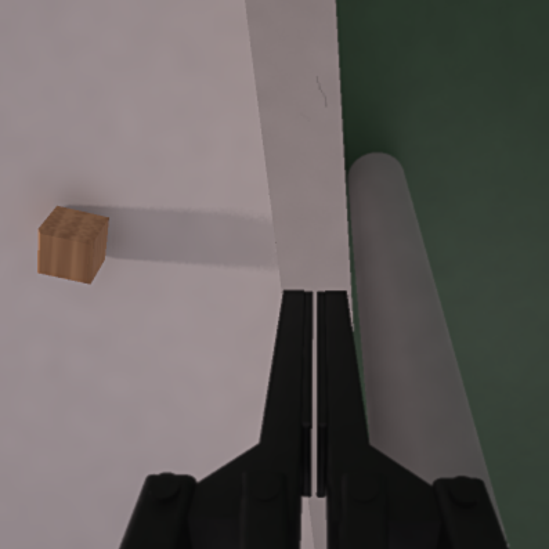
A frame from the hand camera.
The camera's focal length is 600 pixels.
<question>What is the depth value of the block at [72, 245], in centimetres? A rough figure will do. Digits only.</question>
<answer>27</answer>
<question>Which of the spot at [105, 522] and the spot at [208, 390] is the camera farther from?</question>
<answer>spot at [105, 522]</answer>
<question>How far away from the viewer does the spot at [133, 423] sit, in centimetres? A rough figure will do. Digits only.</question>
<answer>37</answer>
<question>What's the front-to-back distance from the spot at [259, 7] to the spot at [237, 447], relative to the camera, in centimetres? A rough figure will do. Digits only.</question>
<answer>24</answer>
